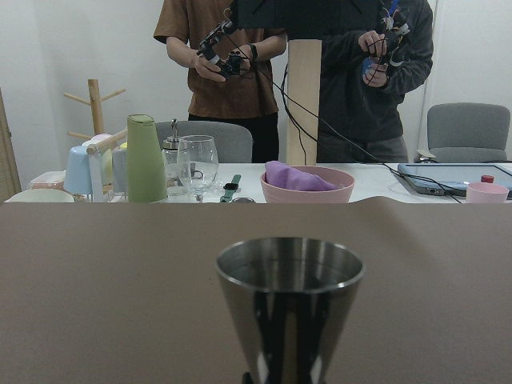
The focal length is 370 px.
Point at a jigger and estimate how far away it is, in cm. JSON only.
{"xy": [294, 300], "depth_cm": 16.2}
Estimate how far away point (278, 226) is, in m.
0.521
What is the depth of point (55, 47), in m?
2.272
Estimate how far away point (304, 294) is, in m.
0.165
